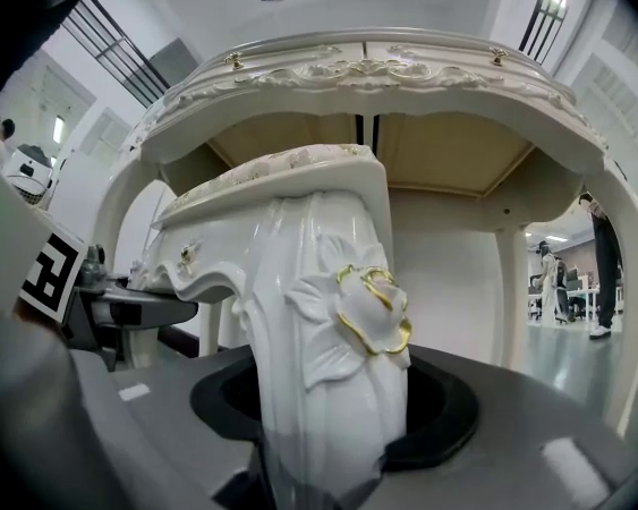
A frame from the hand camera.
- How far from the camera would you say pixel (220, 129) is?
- 18.9 cm
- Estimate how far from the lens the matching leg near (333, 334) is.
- 5.3 cm
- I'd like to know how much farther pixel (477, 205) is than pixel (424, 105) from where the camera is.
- 26.1 cm
